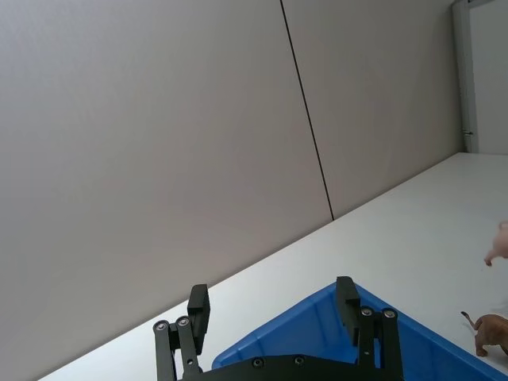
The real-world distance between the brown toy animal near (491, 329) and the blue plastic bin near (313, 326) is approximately 16.2 centimeters.
